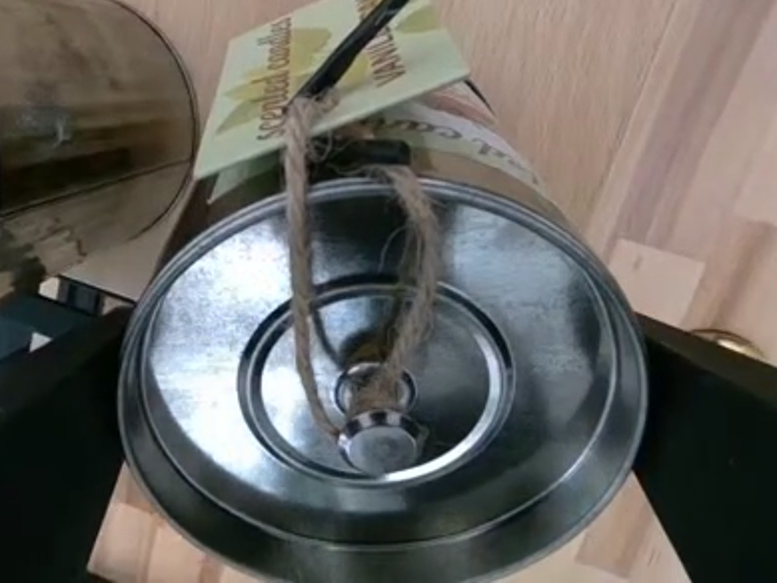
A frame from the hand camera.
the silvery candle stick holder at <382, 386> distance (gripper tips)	1 inch
